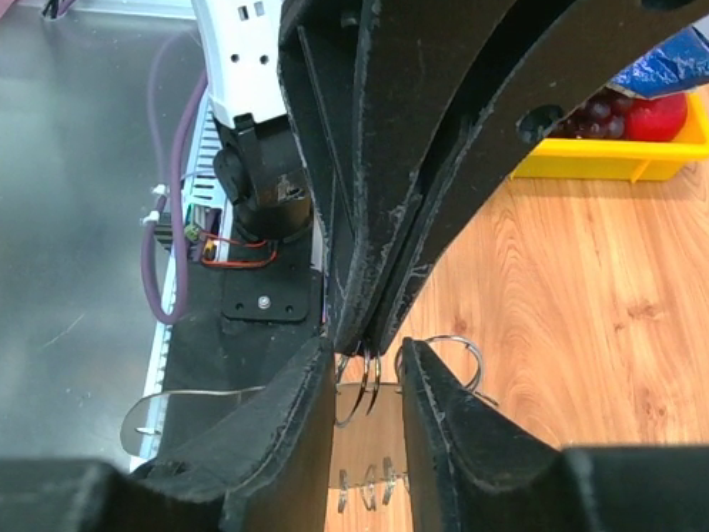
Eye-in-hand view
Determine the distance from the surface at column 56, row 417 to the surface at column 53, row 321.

~0.079 m

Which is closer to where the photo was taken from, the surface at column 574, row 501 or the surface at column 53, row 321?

the surface at column 574, row 501

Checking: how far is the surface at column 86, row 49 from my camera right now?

~0.637 m

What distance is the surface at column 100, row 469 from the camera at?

~0.035 m

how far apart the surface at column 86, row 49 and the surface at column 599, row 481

~0.709 m

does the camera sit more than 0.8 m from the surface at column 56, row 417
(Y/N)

N

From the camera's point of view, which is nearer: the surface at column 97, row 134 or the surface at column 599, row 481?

the surface at column 599, row 481

